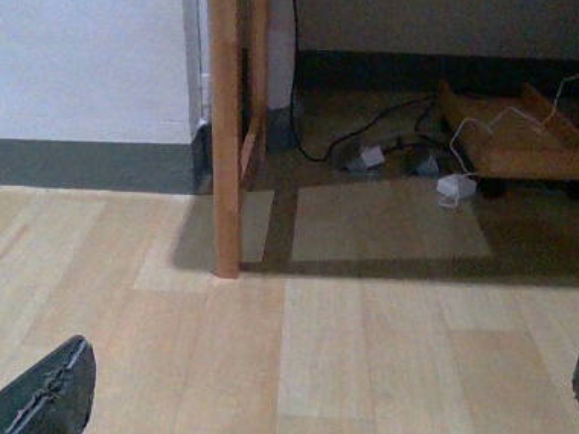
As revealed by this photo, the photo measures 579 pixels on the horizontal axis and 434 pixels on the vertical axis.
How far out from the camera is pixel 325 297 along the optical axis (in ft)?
3.207

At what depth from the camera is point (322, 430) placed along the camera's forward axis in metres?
0.743

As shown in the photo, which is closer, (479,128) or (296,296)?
(296,296)

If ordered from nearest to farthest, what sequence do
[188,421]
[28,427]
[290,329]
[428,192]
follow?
[28,427], [188,421], [290,329], [428,192]

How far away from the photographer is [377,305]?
0.967m

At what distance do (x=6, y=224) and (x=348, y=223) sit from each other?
646 mm

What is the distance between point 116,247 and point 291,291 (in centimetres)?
33.1

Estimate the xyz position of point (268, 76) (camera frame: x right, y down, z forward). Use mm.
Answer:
(-44, -299, 1311)

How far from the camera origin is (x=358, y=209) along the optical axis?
1227 mm

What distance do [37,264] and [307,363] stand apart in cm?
50.1

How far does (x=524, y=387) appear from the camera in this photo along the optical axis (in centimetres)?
81.6

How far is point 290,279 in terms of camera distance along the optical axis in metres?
1.015

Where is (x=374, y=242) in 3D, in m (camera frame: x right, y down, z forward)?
(0.155, 0.048, 1.122)

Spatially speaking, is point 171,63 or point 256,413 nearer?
point 256,413

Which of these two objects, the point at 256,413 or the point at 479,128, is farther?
the point at 479,128

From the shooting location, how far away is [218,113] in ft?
2.898

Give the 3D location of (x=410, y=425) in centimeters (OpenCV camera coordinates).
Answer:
(15.1, 26.1, 75.4)

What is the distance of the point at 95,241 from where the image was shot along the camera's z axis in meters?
1.091

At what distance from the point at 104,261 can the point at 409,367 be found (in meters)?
0.540

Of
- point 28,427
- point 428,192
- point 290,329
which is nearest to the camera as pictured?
point 28,427

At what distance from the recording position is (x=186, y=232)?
112.9 centimetres

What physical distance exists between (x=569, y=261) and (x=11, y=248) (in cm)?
99.4

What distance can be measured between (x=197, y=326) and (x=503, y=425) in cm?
44.5
